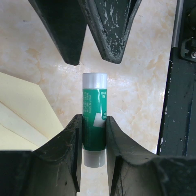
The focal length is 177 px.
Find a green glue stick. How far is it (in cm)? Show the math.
Position in the image: (94, 102)
Opposite edges: (93, 167), (95, 72)
Size in the image = √((95 - 93)² + (167 - 72)²) = 95 px
Real size ≈ 7.2 cm
Depth = focal length · real size / size in the image = 177 · 7.2 / 95 = 13.4 cm
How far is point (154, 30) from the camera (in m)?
0.385
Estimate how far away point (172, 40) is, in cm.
40.0
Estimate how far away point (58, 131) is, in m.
0.304
